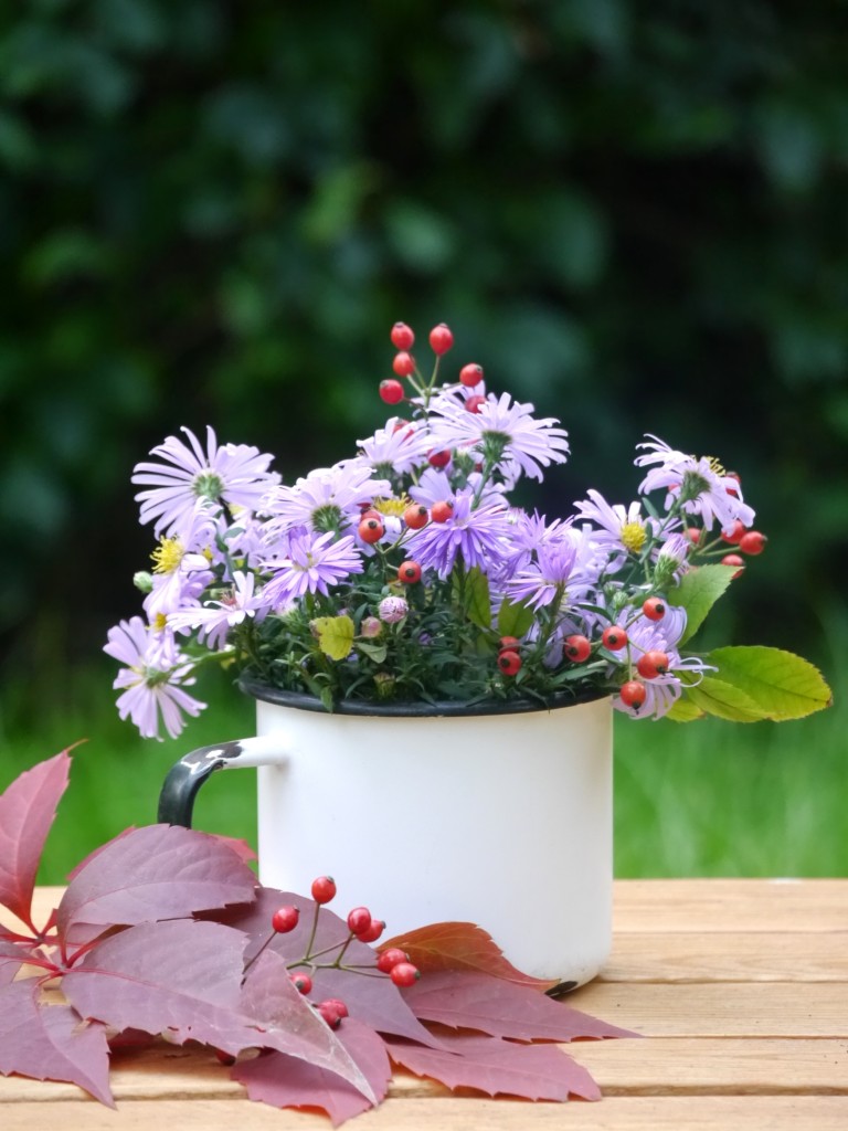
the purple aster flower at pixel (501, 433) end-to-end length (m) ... 0.03
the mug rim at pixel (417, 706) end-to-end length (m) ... 0.09
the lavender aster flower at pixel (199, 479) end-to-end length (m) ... 0.03
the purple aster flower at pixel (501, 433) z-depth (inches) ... 21
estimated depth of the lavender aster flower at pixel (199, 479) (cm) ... 55
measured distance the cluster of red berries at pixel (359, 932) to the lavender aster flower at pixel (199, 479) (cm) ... 12
